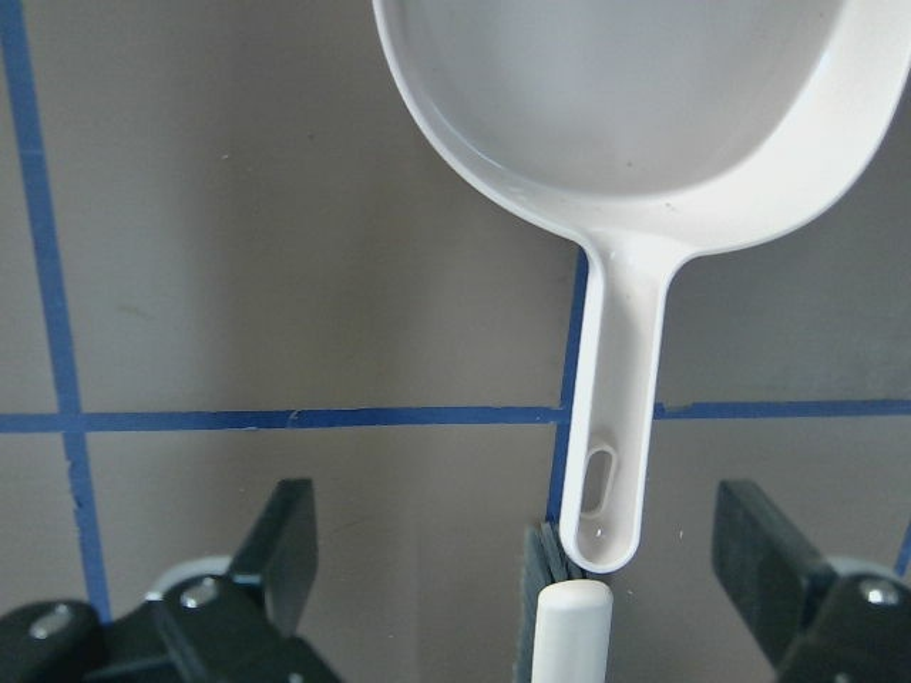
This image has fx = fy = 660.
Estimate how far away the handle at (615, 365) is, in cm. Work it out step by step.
Real size ≈ 13.6 cm
Edge pixels: (581, 565), (638, 235)
Apparent size = √((638 - 581)² + (565 - 235)²) = 335 px
Depth = focal length × real size / apparent size = 660 × 13.6 / 335 = 26.8 cm
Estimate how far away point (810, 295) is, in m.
0.339
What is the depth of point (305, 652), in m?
0.084
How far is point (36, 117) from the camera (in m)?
0.246
